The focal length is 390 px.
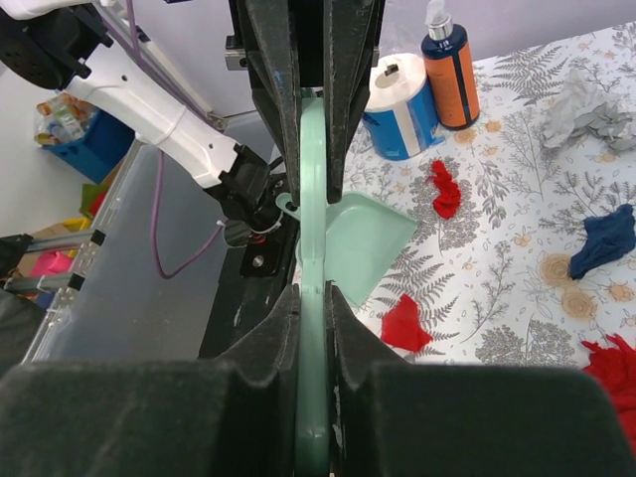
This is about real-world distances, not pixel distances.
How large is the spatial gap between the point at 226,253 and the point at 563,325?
0.492 m

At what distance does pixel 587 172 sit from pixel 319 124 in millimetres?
441

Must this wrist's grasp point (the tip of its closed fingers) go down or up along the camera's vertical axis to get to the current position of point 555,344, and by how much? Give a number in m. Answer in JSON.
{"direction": "down", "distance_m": 0.081}

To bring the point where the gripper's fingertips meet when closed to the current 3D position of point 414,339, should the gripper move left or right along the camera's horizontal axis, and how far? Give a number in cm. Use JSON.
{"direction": "right", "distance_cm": 11.1}

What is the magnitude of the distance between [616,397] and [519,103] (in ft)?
1.303

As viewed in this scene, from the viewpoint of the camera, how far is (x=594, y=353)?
35.6 cm

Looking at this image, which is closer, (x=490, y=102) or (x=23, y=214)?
(x=490, y=102)

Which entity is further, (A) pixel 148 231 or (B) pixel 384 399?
(A) pixel 148 231

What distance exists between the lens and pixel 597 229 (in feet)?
1.356

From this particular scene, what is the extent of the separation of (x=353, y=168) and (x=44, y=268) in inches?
29.86

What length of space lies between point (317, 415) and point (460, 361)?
0.361m

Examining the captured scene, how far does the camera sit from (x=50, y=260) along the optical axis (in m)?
0.897

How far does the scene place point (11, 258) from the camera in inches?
36.50

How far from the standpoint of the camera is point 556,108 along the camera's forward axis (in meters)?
0.492

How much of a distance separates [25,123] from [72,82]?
2.090 m

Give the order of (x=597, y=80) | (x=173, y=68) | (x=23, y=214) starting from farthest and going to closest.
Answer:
(x=23, y=214)
(x=173, y=68)
(x=597, y=80)

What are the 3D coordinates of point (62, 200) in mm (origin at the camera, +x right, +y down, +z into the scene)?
(-1420, -236, 2142)

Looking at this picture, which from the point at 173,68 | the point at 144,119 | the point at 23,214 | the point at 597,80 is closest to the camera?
the point at 144,119

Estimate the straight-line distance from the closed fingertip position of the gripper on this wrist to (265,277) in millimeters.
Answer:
455

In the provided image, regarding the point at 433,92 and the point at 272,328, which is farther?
the point at 433,92

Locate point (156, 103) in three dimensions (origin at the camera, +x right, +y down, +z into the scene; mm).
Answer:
(-190, -163, 455)

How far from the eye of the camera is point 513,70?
58.2cm

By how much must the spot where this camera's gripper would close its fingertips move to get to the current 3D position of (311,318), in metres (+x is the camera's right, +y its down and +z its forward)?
(-0.001, 0.003, -0.036)

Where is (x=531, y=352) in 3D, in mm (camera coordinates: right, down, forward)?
(214, 110, 389)

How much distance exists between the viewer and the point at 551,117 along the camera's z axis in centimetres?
49.2

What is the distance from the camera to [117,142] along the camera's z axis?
224.0cm

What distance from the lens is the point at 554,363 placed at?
37.6cm
